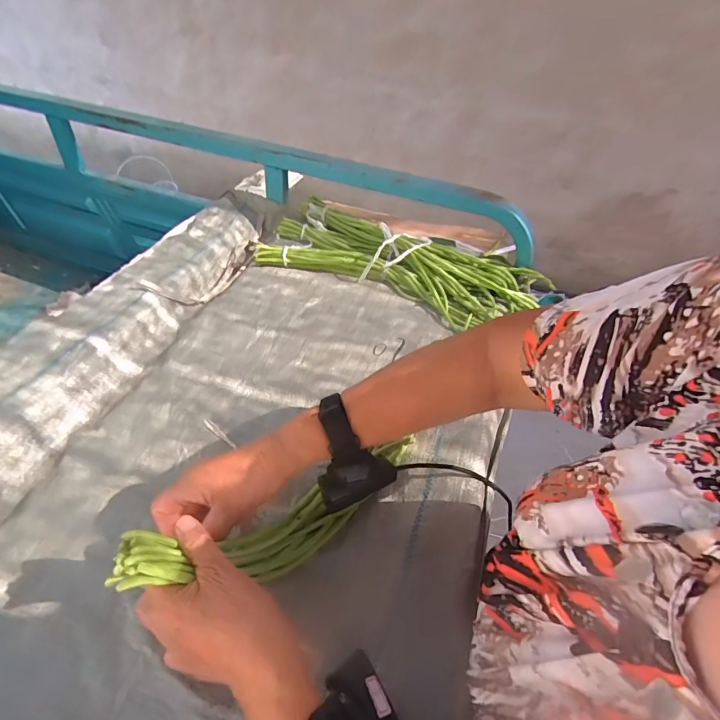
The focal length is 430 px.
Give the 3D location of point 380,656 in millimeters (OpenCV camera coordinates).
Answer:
(17, 244, 353)

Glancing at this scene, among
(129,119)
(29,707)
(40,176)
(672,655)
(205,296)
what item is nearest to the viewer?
(672,655)

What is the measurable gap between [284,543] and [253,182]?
0.86 m

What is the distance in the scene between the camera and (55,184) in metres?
1.05

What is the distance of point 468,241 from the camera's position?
2.848 ft

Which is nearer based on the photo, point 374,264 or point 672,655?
point 672,655

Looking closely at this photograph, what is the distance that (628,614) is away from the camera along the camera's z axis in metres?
0.19

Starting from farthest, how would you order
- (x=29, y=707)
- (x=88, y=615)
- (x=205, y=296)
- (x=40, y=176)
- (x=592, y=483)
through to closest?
1. (x=40, y=176)
2. (x=205, y=296)
3. (x=88, y=615)
4. (x=29, y=707)
5. (x=592, y=483)

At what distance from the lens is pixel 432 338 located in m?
0.64

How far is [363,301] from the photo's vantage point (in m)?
0.69

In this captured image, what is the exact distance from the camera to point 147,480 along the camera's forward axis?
46.5cm

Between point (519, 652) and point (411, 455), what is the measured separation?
25.8 centimetres

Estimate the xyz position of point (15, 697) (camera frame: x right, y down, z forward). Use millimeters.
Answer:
(-262, 257, 326)

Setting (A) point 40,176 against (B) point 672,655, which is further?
(A) point 40,176

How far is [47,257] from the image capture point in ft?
3.93

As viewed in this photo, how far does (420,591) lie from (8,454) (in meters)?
0.46

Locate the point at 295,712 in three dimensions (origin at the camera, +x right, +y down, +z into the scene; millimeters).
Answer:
(-38, 211, 256)

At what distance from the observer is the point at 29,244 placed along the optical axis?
1.21m

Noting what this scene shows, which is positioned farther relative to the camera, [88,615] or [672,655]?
[88,615]

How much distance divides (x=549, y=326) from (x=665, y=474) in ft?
0.43

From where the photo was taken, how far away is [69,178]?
1004mm

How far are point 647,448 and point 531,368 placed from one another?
0.361 ft

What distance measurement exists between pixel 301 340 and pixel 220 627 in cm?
40.4
